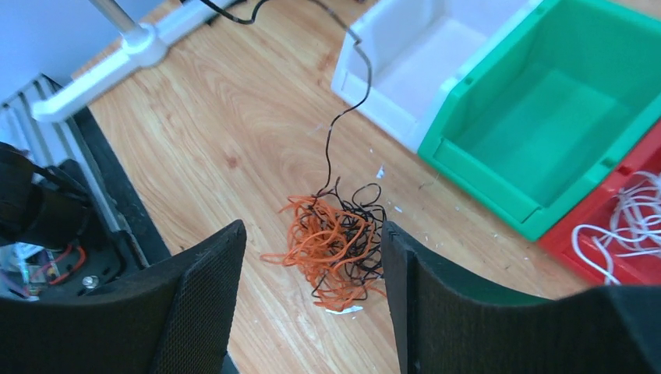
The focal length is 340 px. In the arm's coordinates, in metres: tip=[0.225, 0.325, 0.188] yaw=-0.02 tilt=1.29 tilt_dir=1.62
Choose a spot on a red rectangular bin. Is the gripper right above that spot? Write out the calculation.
Red rectangular bin: pixel (645, 155)
Spot straight below the gripper: (364, 281)
Offset right in the picture ≈ 0.197 m
Offset up in the picture ≈ 0.064 m
Picture right, in the arm's axes = (cos(yaw), sin(yaw)) = (cos(-0.02), sin(-0.02)) = (1.000, -0.020)
Picture up, in the arm's axes = (-sin(yaw), cos(yaw)) = (0.020, 1.000)
Move = offset right × picture right + offset up × picture up = 0.197 × (1.000, -0.020) + 0.064 × (0.020, 1.000) = (0.198, 0.060) m
Goal = tip + move = (0.225, 0.325) + (0.198, 0.060) = (0.423, 0.385) m
Length of the move = √(0.198² + 0.060²) = 0.207 m
Lined up (within 0.02 m)? 0.207 ≥ 0.02, so no
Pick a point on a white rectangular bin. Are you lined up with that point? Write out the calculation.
White rectangular bin: pixel (428, 38)
Spot straight below the gripper: (364, 281)
Offset right in the picture ≈ 0.087 m
Offset up in the picture ≈ 0.270 m
Picture right, in the arm's axes = (cos(yaw), sin(yaw)) = (cos(-0.02), sin(-0.02)) = (1.000, -0.020)
Picture up, in the arm's axes = (-sin(yaw), cos(yaw)) = (0.020, 1.000)
Move = offset right × picture right + offset up × picture up = 0.087 × (1.000, -0.020) + 0.270 × (0.020, 1.000) = (0.092, 0.268) m
Goal = tip + move = (0.225, 0.325) + (0.092, 0.268) = (0.317, 0.593) m
Length of the move = √(0.092² + 0.268²) = 0.283 m
Lined up (within 0.02 m)? 0.283 ≥ 0.02, so no
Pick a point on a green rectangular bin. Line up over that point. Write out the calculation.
Green rectangular bin: pixel (547, 114)
Spot straight below the gripper: (364, 281)
Offset right in the picture ≈ 0.184 m
Offset up in the picture ≈ 0.150 m
Picture right, in the arm's axes = (cos(yaw), sin(yaw)) = (cos(-0.02), sin(-0.02)) = (1.000, -0.020)
Picture up, in the arm's axes = (-sin(yaw), cos(yaw)) = (0.020, 1.000)
Move = offset right × picture right + offset up × picture up = 0.184 × (1.000, -0.020) + 0.150 × (0.020, 1.000) = (0.187, 0.146) m
Goal = tip + move = (0.225, 0.325) + (0.187, 0.146) = (0.412, 0.471) m
Length of the move = √(0.187² + 0.146²) = 0.237 m
Lined up already (within 0.02 m)? 0.237 ≥ 0.02, so no
